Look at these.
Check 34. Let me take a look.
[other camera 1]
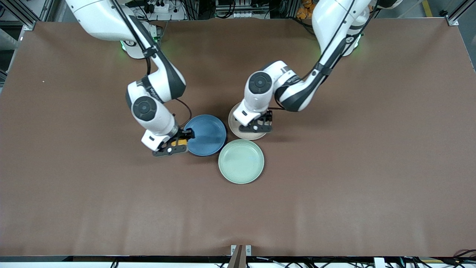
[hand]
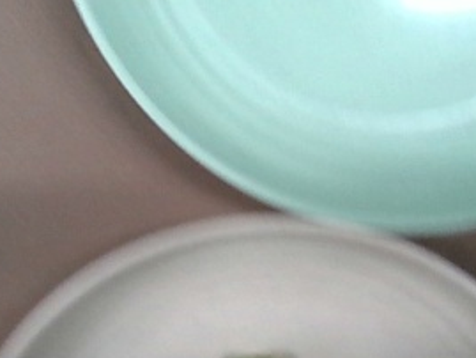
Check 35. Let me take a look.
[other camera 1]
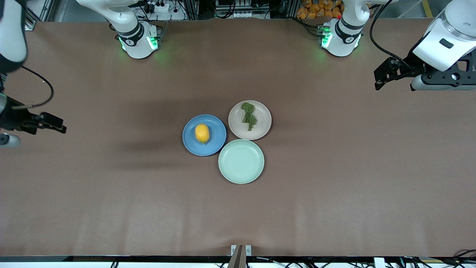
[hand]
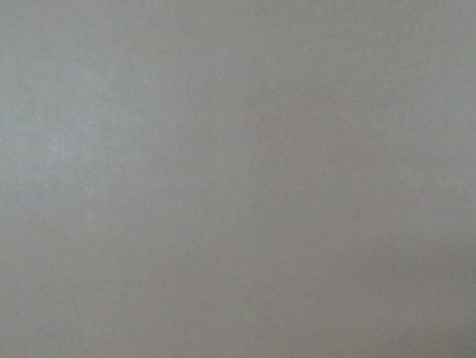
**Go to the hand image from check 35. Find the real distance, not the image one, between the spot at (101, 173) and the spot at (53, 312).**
~138 millimeters.

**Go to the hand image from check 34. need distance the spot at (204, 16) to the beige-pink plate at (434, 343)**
~120 millimeters.

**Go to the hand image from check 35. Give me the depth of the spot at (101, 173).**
~633 millimeters.

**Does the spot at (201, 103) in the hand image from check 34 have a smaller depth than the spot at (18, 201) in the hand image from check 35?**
Yep.

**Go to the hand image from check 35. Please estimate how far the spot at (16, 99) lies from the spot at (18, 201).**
~91 millimeters.

